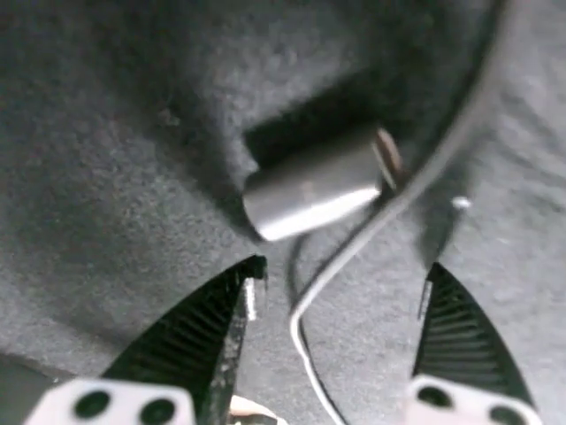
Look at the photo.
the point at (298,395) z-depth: 9in.
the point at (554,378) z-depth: 6in.
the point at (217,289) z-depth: 4in.
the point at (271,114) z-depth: 4in.
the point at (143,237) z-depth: 5in.
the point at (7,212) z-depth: 5in.
